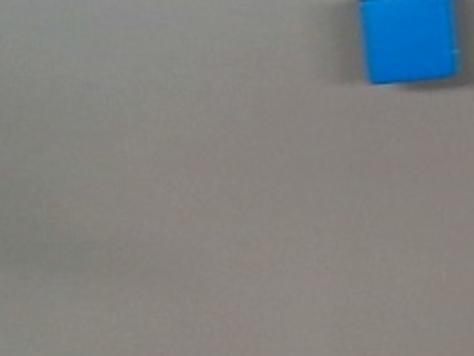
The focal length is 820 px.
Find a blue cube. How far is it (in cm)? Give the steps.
Pixel: (409, 24)
Edges: (365, 40), (453, 31)
Apparent size = √((453 - 365)² + (40 - 31)²) = 88 px
Real size ≈ 5.0 cm
Depth = focal length × real size / apparent size = 820 × 5.0 / 88 = 46.6 cm
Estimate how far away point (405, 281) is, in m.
0.560
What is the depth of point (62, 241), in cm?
59.5
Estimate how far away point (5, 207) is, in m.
0.594
